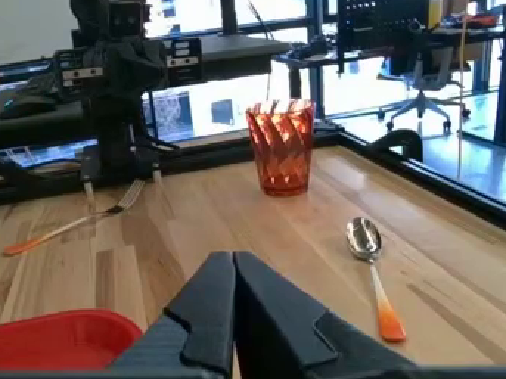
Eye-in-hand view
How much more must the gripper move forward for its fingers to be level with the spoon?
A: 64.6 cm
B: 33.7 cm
B
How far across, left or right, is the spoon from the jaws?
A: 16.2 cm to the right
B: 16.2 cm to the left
A
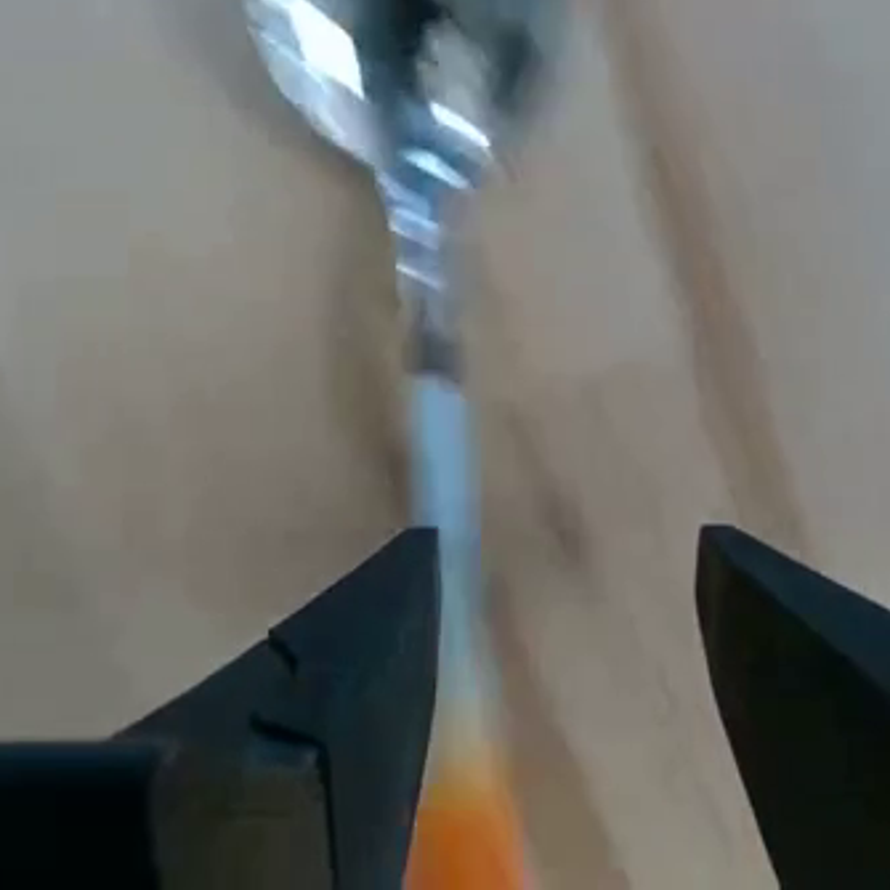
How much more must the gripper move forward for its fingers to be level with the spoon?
0.8 cm.
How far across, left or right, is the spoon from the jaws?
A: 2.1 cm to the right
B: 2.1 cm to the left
B
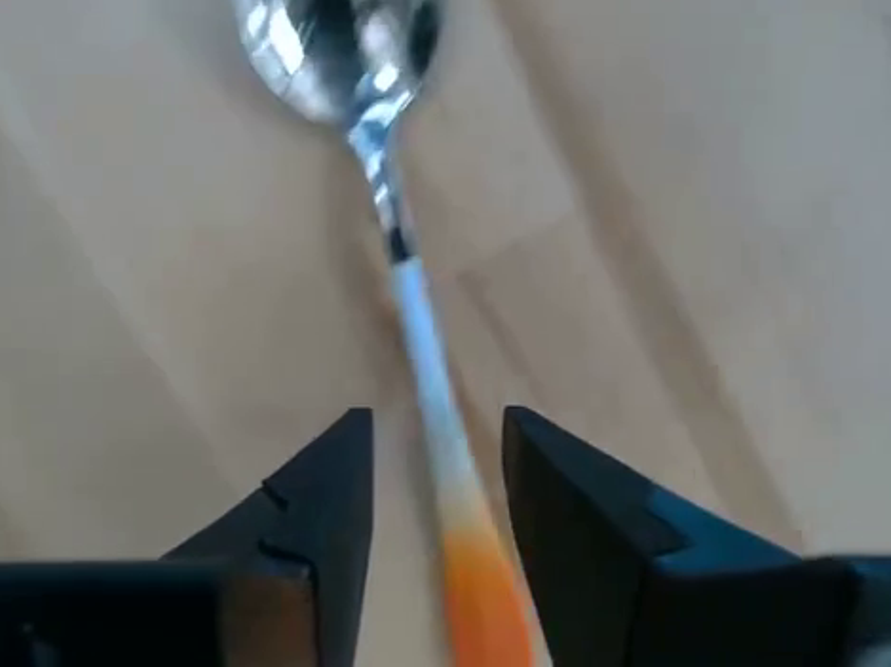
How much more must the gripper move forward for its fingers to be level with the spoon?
0.6 cm.
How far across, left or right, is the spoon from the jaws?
1.8 cm to the left.
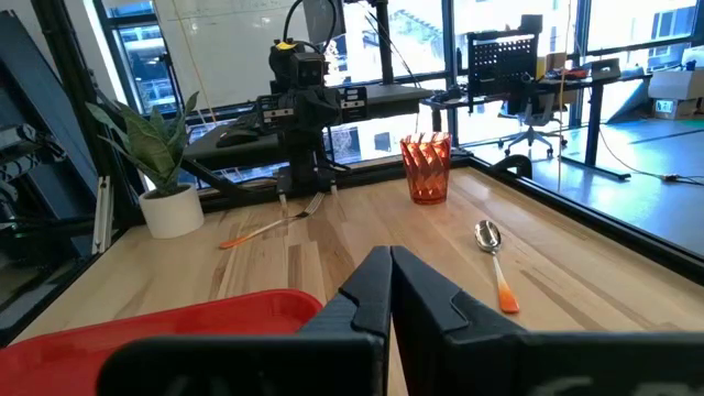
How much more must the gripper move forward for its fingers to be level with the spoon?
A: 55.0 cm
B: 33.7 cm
B
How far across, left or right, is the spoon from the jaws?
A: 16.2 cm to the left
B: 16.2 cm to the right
B
